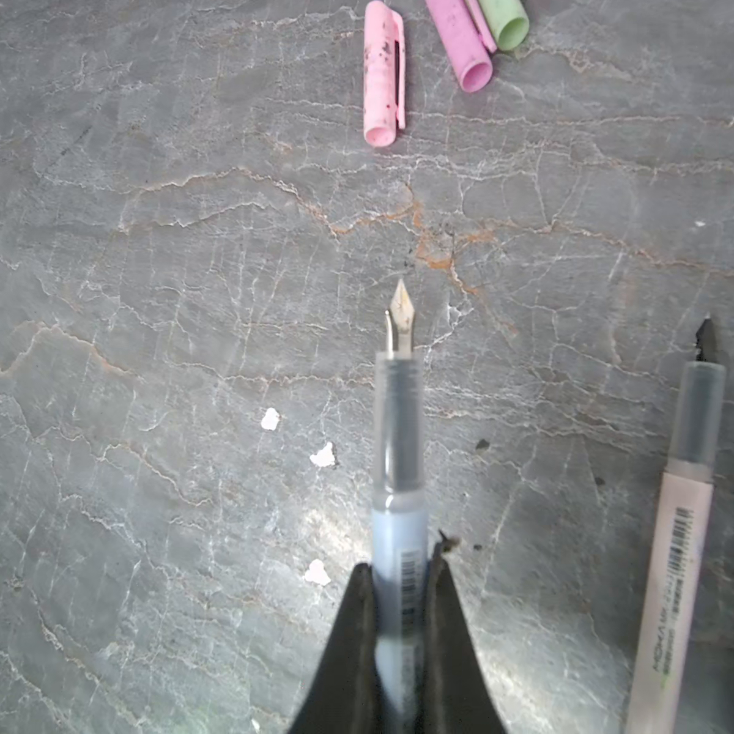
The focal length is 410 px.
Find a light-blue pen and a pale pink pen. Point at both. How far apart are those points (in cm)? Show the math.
Light-blue pen: pixel (393, 548), depth: about 8.4 cm
Pale pink pen: pixel (385, 70), depth: about 17.2 cm
Gap across the image: about 14.8 cm
Depth gap = 17.2 - 8.4 = 8.8 cm
Straight-line distance = sqrt(gap across the image^2 + depth gap^2) = sqrt(14.8^2 + 8.8^2) = 17.2 cm
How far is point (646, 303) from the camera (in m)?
0.135
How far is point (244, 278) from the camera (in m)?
0.194
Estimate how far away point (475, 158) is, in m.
0.164
